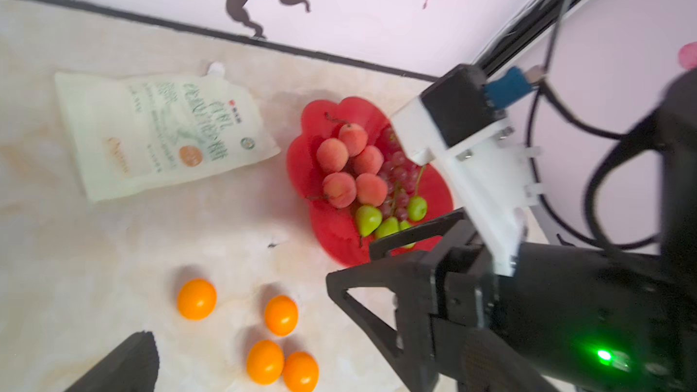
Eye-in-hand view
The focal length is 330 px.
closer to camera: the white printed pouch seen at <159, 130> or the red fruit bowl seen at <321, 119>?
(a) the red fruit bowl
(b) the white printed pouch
b
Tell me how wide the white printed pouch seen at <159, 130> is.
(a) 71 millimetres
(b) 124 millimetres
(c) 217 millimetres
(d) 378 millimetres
b
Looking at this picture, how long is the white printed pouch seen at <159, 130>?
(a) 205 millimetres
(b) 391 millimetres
a
